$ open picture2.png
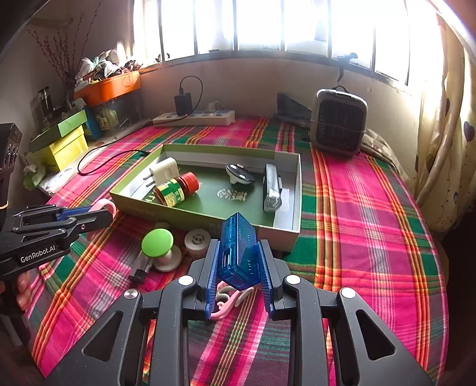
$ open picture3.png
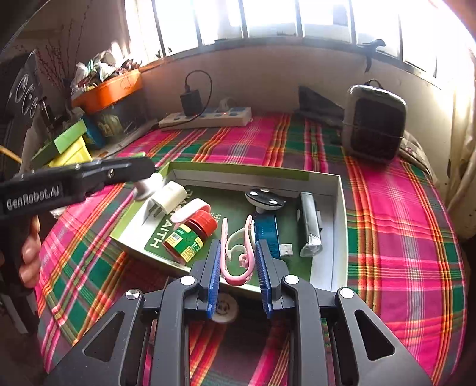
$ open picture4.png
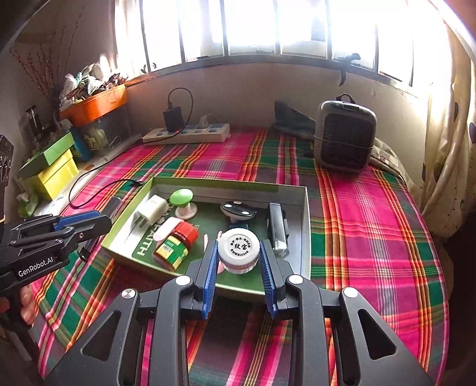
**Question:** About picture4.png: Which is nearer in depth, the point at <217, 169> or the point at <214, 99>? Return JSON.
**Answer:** {"value": "point at <217, 169>"}

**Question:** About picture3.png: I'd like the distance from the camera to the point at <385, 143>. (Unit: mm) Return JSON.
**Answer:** {"value_mm": 224}

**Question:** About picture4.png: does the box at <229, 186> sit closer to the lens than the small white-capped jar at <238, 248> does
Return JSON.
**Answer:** {"value": false}

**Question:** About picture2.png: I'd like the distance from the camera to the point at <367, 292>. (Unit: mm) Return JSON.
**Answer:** {"value_mm": 133}

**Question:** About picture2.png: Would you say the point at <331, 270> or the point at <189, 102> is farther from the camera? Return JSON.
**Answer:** {"value": "point at <189, 102>"}

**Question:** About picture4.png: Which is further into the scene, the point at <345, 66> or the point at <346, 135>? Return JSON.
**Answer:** {"value": "point at <345, 66>"}

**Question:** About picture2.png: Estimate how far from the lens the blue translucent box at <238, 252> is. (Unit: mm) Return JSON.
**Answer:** {"value_mm": 100}

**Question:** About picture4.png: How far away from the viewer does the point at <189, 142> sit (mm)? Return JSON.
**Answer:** {"value_mm": 458}

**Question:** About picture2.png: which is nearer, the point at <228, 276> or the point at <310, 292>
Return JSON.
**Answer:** {"value": "point at <310, 292>"}

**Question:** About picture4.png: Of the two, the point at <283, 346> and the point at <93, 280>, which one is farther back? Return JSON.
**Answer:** {"value": "point at <93, 280>"}

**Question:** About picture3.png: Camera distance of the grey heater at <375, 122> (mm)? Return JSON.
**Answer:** {"value_mm": 214}

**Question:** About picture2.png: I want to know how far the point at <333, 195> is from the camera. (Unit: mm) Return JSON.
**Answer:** {"value_mm": 244}

